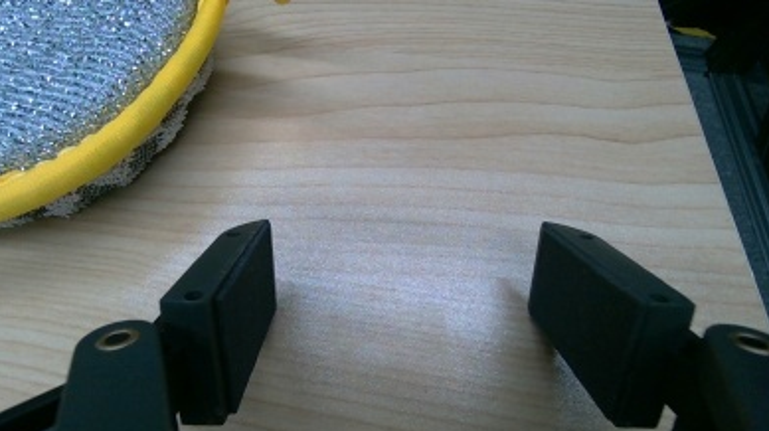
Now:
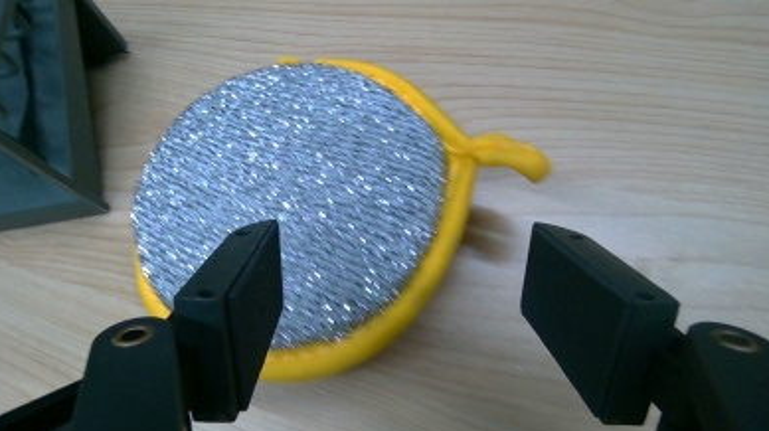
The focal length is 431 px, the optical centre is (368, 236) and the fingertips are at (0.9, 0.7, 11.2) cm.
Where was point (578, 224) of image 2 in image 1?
[357, 82]
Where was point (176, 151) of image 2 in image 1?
out of view
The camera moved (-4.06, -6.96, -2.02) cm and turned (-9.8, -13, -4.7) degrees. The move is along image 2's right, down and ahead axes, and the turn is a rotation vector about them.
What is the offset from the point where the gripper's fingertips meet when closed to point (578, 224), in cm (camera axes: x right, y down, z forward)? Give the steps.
In image 1: (357, 82)
Lens distortion: small
Corrected for the turn = (357, 82) rotated by (9.8, 13, 4.7) degrees = (477, -9)
Disparity in y = -9 - 224 = -233 px
Pixels from centre = -9 - 236 = -245 px
Depth = (focal length * move down - pixels from centre * move ahead) / disparity = (431 * (-6.96) - (-245) * (-2.02)) / (-233) = (-2999.76 - 494.9) / (-233) = -3494.66 / (-233) = 15.0 cm
Right of the camera = (x - centre x) * depth / focal length = (578 - 368) * 15.0 / 431 = 7.3 cm
Down from the camera = (y - centre y) * depth / focal length = (224 - 236) * 15.0 / 431 = -0.4 cm
Offset = (right, down, depth) - fingertips = (7.3, -0.4, 15.0) - (0.9, 0.7, 11.2) = (6.4, -1.1, 3.8) cm
Would the fingertips close on that exact spot? no
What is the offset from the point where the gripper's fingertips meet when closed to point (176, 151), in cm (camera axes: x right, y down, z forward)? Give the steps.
In image 1: out of view, so can't triangulate
Estimated depth: about 15.1 cm
Right of the camera = (x - centre x) * depth / focal length = (176 - 368) * 15.1 / 431 = -6.7 cm
Down from the camera = (y - centre y) * depth / focal length = (151 - 236) * 15.1 / 431 = -3.0 cm
Offset = (right, down, depth) - fingertips = (-6.7, -3.0, 15.1) - (0.9, 0.7, 11.2) = (-7.6, -3.7, 3.9) cm
Would the fingertips close on that exact spot? no
